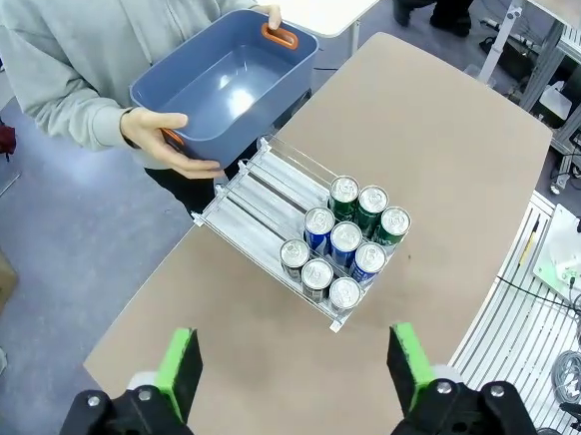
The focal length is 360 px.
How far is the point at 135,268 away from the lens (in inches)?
65.21

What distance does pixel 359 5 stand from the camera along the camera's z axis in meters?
1.03

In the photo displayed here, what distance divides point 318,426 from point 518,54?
8.841ft

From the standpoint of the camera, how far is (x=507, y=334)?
745mm

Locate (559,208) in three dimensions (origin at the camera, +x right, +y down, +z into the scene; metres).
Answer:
(0.790, -0.030, 0.847)

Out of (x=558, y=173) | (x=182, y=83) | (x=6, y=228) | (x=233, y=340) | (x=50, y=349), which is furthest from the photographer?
(x=6, y=228)

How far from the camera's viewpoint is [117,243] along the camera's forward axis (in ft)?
5.62

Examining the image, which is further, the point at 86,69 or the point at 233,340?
the point at 233,340

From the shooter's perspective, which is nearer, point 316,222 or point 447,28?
point 316,222

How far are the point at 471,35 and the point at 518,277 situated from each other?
7.152 feet

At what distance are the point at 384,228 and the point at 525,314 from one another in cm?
53.1

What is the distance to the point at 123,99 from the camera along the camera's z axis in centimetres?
58.9

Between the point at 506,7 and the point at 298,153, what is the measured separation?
9.734ft

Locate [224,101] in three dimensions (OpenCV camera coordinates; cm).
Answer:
(-12.1, -21.1, 62.3)

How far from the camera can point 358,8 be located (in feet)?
3.35

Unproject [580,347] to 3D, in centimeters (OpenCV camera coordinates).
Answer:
(79.2, 35.4, 70.2)

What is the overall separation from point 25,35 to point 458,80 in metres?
1.01

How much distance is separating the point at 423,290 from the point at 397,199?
20.5cm

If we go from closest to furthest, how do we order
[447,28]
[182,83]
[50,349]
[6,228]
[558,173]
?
[182,83] < [50,349] < [558,173] < [6,228] < [447,28]

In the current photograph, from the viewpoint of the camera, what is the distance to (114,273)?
1652 mm

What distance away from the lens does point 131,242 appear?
1.71 meters

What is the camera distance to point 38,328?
1546 mm

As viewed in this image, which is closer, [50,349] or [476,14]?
[50,349]
